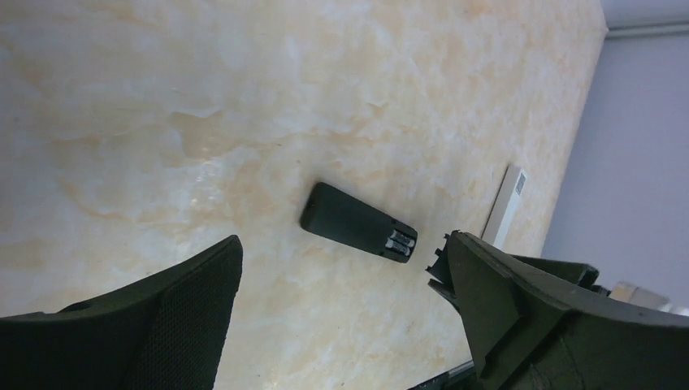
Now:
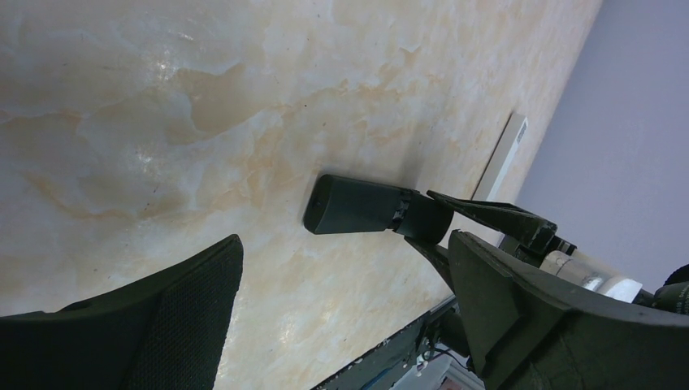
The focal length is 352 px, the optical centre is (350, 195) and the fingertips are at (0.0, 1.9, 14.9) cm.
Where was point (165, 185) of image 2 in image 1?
[159, 198]
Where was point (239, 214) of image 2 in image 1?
[222, 231]
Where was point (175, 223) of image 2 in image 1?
[167, 231]
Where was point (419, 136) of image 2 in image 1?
[400, 180]
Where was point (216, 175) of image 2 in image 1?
[201, 195]
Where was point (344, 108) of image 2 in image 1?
[316, 149]
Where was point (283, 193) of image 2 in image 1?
[264, 217]
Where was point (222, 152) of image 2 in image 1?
[206, 176]
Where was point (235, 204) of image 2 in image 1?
[218, 222]
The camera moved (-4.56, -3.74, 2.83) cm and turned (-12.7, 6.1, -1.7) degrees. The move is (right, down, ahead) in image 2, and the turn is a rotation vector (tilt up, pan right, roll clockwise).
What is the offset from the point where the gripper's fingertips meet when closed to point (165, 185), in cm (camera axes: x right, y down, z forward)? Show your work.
In image 1: (159, 198)
Lens distortion: small
With the camera's turn undone = (159, 198) rotated by (12.7, -6.1, 1.7) degrees = (103, 109)
Disparity in y = 109 - 185 = -76 px
Pixels from centre = 109 - 195 = -86 px
Depth = (focal length * move down - pixels from centre * move ahead) / disparity = (352 * (-3.74) - (-86) * 2.83) / (-76) = (-1316.48 - (-243.38)) / (-76) = -1073.1 / (-76) = 14.1 cm
Right of the camera = (x - centre x) * depth / focal length = (165 - 350) * 14.1 / 352 = -7.4 cm
Down from the camera = (y - centre y) * depth / focal length = (185 - 195) * 14.1 / 352 = -0.4 cm
Offset = (right, down, depth) - fingertips = (-7.4, -0.4, 14.1) - (0.0, 1.9, 14.9) = (-7.4, -2.3, -0.8) cm
Would closing now pinch that exact spot? no
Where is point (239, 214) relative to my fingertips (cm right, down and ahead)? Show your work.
In image 1: (222, 231)
Lens distortion: small
With the camera's turn undone = (222, 231) rotated by (12.7, -6.1, 1.7) degrees = (177, 148)
Disparity in y = 148 - 214 = -66 px
Pixels from centre = 148 - 195 = -47 px
Depth = (focal length * move down - pixels from centre * move ahead) / disparity = (352 * (-3.74) - (-47) * 2.83) / (-66) = (-1316.48 - (-133.01)) / (-66) = -1183.47 / (-66) = 17.9 cm
Right of the camera = (x - centre x) * depth / focal length = (239 - 350) * 17.9 / 352 = -5.6 cm
Down from the camera = (y - centre y) * depth / focal length = (214 - 195) * 17.9 / 352 = 1.0 cm
Offset = (right, down, depth) - fingertips = (-5.6, 1.0, 17.9) - (0.0, 1.9, 14.9) = (-5.6, -0.9, 3.0) cm
Would closing now pinch that exact spot? no
